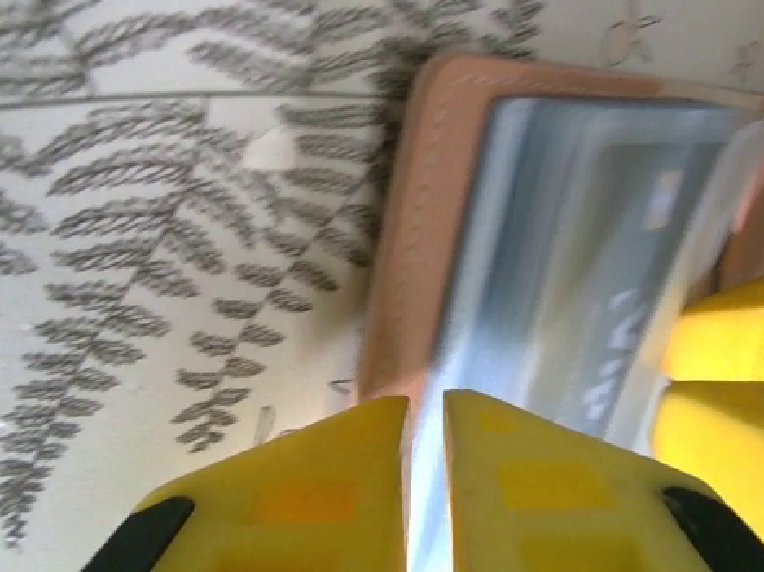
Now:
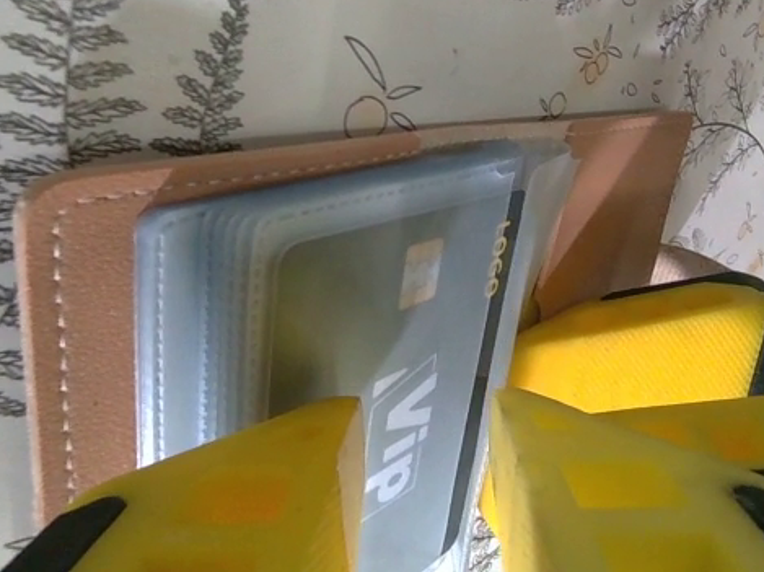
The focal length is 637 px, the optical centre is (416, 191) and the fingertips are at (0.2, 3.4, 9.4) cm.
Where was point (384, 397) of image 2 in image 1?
[615, 312]
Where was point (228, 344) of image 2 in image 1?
[540, 228]
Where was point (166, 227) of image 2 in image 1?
[514, 115]
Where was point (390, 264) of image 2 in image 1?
[648, 186]
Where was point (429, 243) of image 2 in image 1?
[674, 174]
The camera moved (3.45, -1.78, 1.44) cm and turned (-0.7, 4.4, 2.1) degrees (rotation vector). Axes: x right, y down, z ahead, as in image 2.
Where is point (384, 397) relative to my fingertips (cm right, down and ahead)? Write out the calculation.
Match in image 1: (615, 312)
Lens distortion: small
Corrected for the turn = (615, 312) rotated by (0.7, -4.4, -2.1) degrees = (566, 295)
Shift in x = 566 − 384 = 182 px
Pixels from centre = 566 − 416 = 150 px
Depth = (focal length × move right − pixels from centre × move ahead) ÷ shift = (637 × 3.45 − 150 × 1.44) ÷ 182 = (2197.65 − 216) ÷ 182 = 1981.65 ÷ 182 = 10.9 cm
Right of the camera = (x − centre x) × depth ÷ focal length = (384 − 416) × 10.9 ÷ 637 = -0.5 cm
Down from the camera = (y − centre y) × depth ÷ focal length = (397 − 191) × 10.9 ÷ 637 = 3.5 cm
From the fingertips = (right, down, depth) − fingertips = (-0.5, 3.5, 10.9) − (0.2, 3.4, 9.4) = (-0.7, 0.1, 1.5) cm
Is that point where the fingertips would close? maybe
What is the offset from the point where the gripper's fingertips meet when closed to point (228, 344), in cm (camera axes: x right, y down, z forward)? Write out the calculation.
Match in image 1: (540, 228)
Lens distortion: small
Corrected for the turn = (540, 228) rotated by (0.7, -4.4, -2.1) degrees = (491, 216)
Shift in x = 491 − 228 = 263 px
Pixels from centre = 491 − 416 = 75 px
Depth = (focal length × move right − pixels from centre × move ahead) ÷ shift = (637 × 3.45 − 75 × 1.44) ÷ 263 = (2197.65 − 108) ÷ 263 = 2089.65 ÷ 263 = 7.9 cm
Right of the camera = (x − centre x) × depth ÷ focal length = (228 − 416) × 7.9 ÷ 637 = -2.3 cm
Down from the camera = (y − centre y) × depth ÷ focal length = (344 − 191) × 7.9 ÷ 637 = 1.9 cm
From the fingertips = (right, down, depth) − fingertips = (-2.3, 1.9, 7.9) − (0.2, 3.4, 9.4) = (-2.5, -1.5, -1.5) cm
Is that point where the fingertips would close? no
